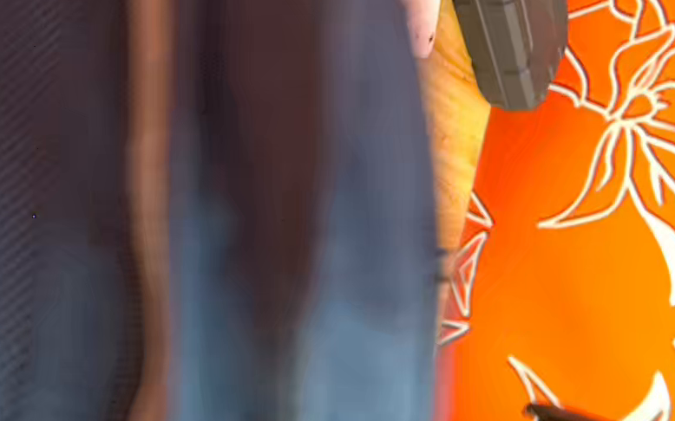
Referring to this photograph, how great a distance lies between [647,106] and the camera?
712 millimetres

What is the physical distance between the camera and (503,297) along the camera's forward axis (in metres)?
0.789

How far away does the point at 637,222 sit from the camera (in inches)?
27.93

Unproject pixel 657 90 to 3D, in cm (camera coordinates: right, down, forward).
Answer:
(38.8, -13.9, 70.9)

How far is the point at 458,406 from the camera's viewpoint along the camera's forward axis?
80.8 centimetres

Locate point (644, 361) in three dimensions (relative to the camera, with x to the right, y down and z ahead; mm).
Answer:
(346, 155, 694)

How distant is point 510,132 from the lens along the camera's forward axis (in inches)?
31.61

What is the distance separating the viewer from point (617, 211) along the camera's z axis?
723mm

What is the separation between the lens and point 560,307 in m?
0.749

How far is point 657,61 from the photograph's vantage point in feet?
2.335

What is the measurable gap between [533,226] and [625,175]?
12.5 centimetres

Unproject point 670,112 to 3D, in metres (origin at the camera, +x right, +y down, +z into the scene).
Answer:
(0.396, -0.113, 0.698)

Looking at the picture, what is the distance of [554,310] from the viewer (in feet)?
2.471
